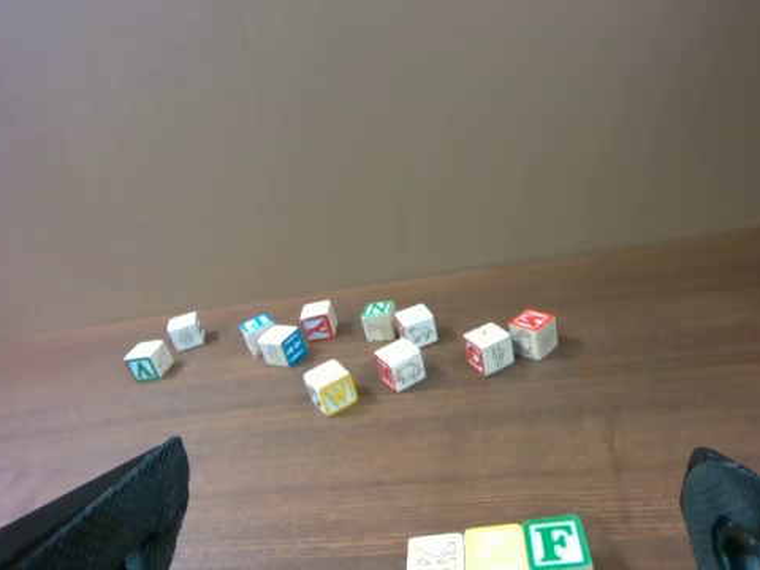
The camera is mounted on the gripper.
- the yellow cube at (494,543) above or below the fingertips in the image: below
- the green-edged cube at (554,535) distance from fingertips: 19 cm
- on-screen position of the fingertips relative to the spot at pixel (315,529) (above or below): above
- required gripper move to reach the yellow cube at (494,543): right 3 cm; down 15 cm; forward 11 cm
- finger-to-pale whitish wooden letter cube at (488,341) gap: 34 cm
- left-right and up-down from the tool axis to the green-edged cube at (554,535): right 6 cm; down 15 cm
